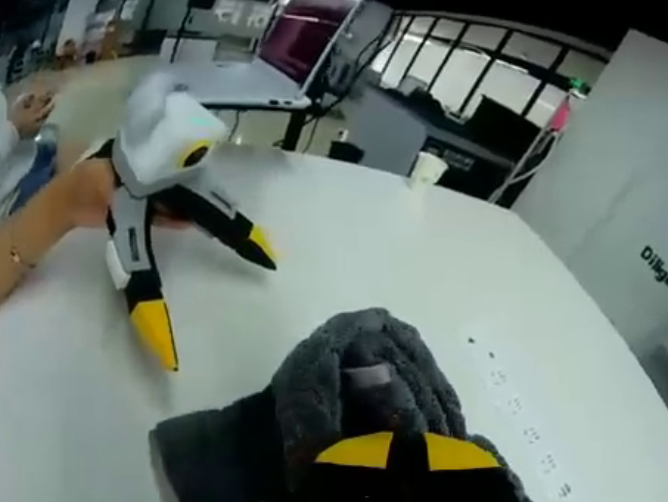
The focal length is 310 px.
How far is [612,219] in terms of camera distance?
1.673 m

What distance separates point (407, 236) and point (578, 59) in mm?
3779

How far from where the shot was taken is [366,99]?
2.607m

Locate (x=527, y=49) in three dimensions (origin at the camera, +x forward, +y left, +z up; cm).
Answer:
(288.4, -227.2, 277.1)

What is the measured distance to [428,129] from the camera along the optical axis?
1.939 m

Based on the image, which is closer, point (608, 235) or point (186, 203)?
point (186, 203)

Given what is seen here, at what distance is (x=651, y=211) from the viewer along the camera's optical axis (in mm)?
1395

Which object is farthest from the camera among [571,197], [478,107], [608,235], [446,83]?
[446,83]

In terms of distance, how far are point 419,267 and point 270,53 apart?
54.1cm

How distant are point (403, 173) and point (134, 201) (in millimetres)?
2121

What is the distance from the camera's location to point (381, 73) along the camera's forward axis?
550.4 cm

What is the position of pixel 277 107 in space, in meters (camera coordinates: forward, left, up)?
(0.456, 0.097, 0.228)

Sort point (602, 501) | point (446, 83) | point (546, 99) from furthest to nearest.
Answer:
1. point (446, 83)
2. point (546, 99)
3. point (602, 501)

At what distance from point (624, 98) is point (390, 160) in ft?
6.787

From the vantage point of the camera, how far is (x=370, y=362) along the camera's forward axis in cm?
12.3

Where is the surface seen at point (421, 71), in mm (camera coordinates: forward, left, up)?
(4724, -1338, 3212)

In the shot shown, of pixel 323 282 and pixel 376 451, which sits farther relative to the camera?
pixel 323 282

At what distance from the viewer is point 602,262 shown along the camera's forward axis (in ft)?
5.740

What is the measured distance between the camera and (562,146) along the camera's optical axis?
6.537ft

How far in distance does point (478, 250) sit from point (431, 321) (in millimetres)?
284

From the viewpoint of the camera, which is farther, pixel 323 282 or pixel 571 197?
pixel 571 197

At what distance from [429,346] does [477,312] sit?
13.0 centimetres

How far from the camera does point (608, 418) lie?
11.84 inches
